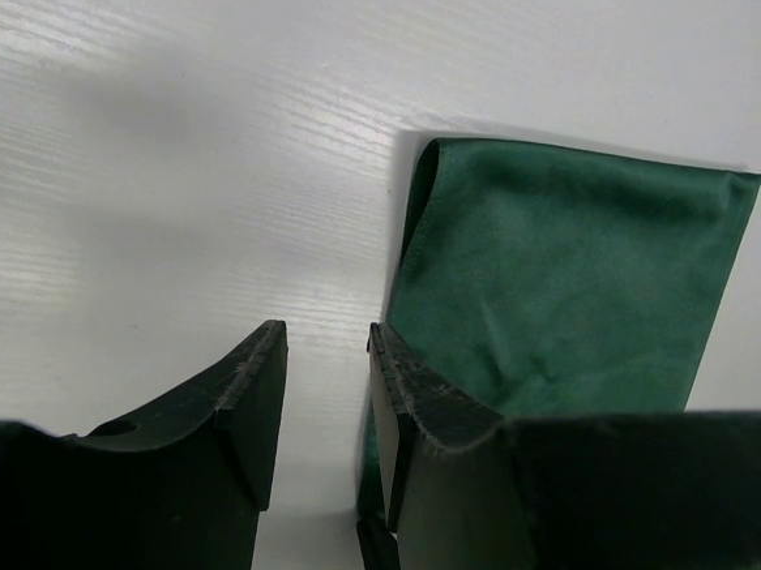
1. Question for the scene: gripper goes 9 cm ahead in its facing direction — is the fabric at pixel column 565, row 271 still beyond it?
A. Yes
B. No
A
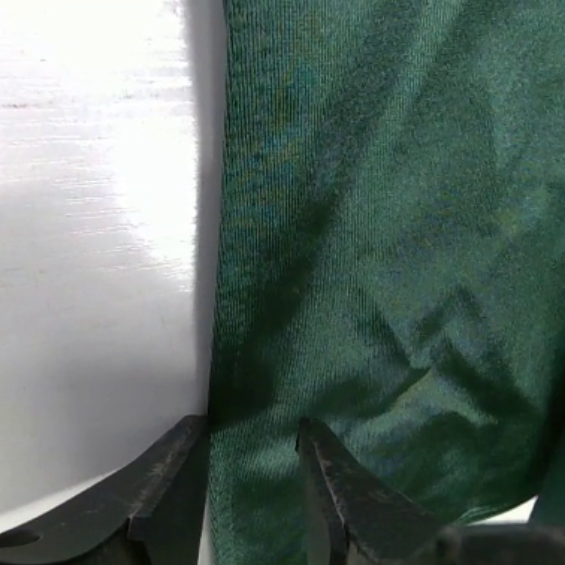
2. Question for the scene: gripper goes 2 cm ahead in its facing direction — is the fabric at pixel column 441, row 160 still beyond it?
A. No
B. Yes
B
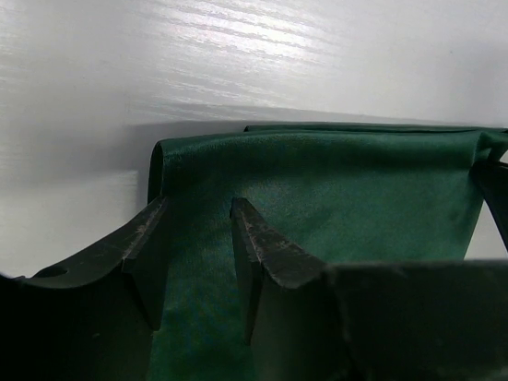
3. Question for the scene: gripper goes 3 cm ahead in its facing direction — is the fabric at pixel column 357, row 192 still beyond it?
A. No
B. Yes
B
